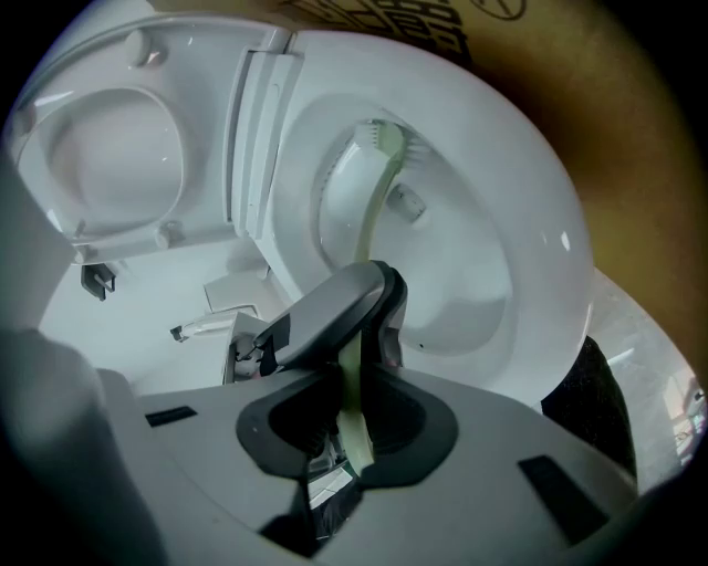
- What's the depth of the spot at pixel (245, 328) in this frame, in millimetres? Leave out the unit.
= 137
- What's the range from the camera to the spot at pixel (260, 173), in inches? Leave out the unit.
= 8.6
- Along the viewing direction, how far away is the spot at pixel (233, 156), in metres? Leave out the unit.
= 0.211
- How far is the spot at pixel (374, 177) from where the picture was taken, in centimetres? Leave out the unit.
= 30.9
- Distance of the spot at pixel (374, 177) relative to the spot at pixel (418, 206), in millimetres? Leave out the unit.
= 155
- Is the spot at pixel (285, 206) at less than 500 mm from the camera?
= yes
